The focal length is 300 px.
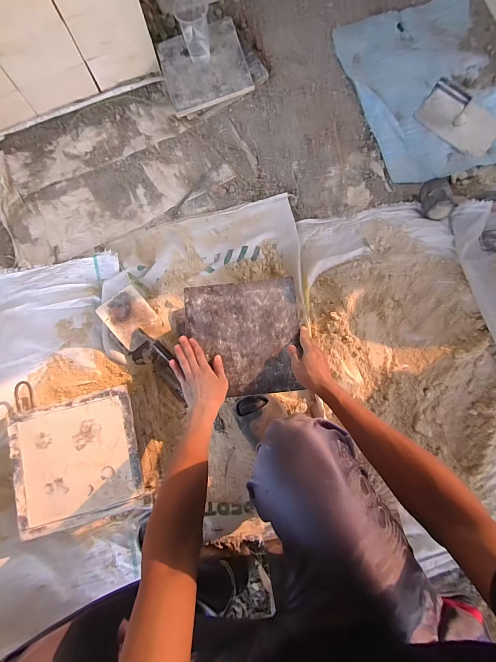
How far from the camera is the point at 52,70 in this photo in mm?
836

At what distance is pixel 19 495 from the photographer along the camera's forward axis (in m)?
0.575

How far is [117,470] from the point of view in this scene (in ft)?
1.945

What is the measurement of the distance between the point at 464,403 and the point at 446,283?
0.306m

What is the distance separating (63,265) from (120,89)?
1.922 ft

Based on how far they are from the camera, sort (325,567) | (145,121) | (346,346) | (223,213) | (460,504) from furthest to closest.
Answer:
1. (145,121)
2. (223,213)
3. (346,346)
4. (460,504)
5. (325,567)

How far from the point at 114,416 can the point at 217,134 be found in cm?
83.1

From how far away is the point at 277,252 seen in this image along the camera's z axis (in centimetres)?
81.0

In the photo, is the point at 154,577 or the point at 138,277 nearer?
the point at 154,577

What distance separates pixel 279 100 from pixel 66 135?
66.1 centimetres

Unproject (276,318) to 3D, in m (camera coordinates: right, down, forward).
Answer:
(0.061, -0.027, 0.655)

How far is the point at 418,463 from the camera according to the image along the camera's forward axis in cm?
37.2

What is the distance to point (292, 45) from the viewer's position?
36.37 inches

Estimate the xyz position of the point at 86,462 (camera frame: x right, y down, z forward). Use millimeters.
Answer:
(-319, 259, 593)

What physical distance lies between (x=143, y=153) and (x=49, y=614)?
3.766 ft

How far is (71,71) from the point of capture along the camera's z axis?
856 millimetres

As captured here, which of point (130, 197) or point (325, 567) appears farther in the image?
point (130, 197)

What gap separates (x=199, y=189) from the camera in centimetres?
86.2

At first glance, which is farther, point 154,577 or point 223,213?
point 223,213

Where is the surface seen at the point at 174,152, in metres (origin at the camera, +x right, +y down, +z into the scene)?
(-0.220, -0.534, 0.899)

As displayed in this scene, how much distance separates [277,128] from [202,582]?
110.4cm

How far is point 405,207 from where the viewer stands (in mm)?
809

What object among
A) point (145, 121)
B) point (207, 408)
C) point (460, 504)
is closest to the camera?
point (460, 504)
